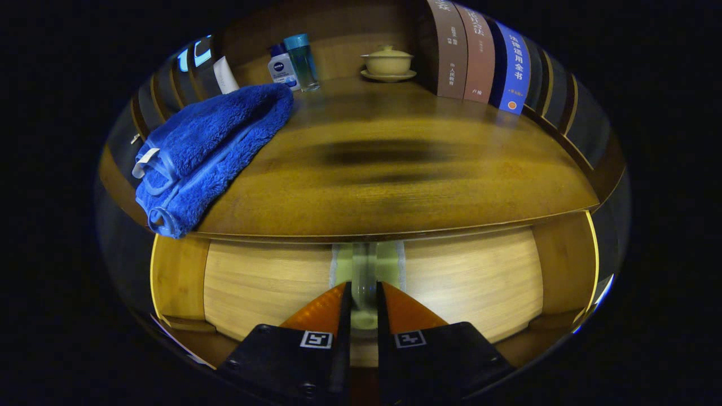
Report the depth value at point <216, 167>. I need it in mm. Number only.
99
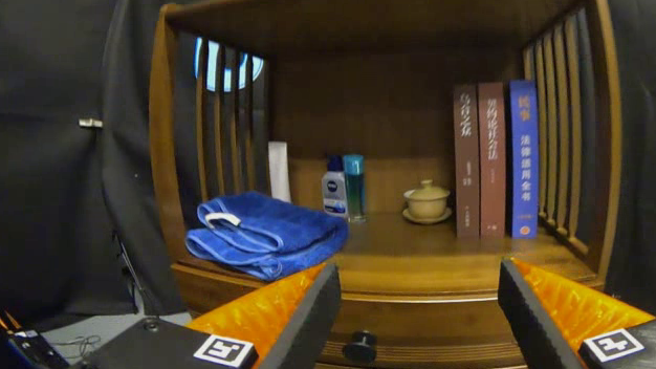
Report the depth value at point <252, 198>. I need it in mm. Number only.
543
